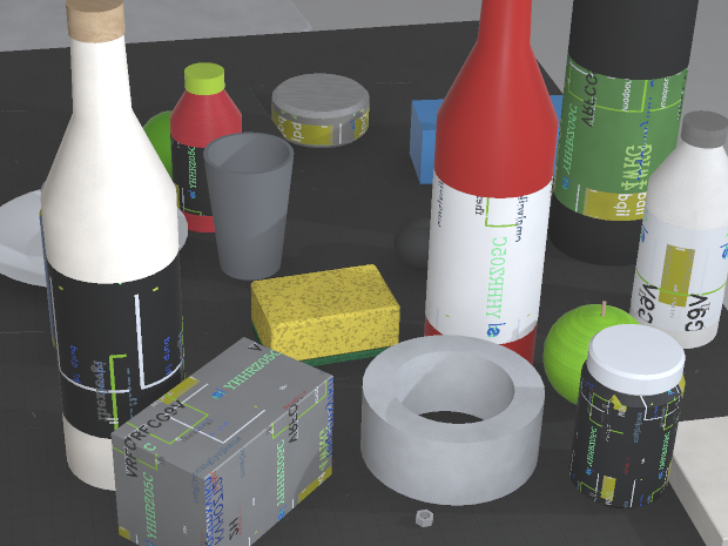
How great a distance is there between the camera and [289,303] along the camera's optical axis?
40.82 inches

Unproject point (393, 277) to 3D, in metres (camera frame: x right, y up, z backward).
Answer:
(0.022, -0.004, -1.142)

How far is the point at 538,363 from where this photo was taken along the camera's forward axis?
1053 millimetres

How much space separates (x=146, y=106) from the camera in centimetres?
137.8

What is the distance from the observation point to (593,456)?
90.7cm

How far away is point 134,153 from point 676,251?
1.300 feet

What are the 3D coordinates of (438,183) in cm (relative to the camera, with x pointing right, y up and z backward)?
(4.7, 5.6, -96.3)

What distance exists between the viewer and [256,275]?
113.2 centimetres

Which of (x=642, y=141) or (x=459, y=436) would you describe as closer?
(x=459, y=436)

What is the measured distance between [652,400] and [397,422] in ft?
0.495

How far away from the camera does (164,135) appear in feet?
4.019

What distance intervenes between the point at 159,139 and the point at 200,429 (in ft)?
1.391

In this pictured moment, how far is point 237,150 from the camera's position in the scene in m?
1.132

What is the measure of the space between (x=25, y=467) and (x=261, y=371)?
0.545ft

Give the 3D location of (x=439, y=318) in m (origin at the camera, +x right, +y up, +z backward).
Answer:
(0.050, -0.030, -1.006)

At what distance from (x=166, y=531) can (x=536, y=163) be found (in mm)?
314

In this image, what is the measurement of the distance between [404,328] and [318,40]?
0.510m

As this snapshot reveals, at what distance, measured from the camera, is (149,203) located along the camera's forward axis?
83.7cm

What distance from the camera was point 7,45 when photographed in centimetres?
202.7
